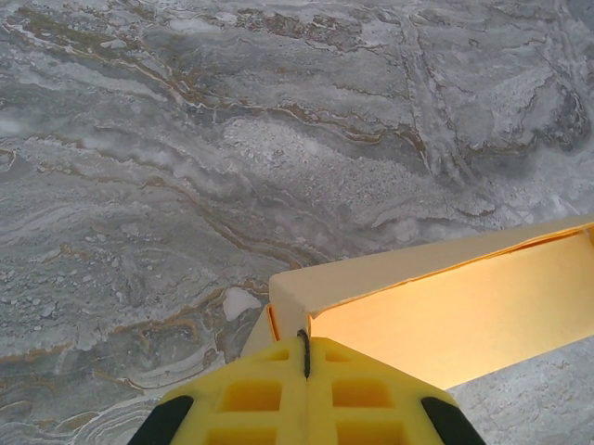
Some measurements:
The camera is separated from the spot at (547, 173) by 13.5 inches.
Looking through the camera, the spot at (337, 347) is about 3.3 inches away.
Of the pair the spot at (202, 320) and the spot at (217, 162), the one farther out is the spot at (217, 162).
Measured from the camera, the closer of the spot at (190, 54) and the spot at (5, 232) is the spot at (5, 232).
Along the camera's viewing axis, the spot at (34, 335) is 7.0 inches out.
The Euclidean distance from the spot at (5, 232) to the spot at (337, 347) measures 7.9 inches.
